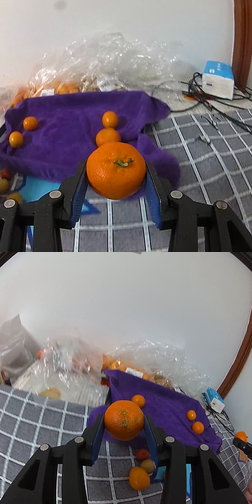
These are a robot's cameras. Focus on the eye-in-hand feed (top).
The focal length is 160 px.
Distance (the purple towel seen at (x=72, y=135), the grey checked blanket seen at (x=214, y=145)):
258mm
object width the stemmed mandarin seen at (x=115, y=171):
39mm
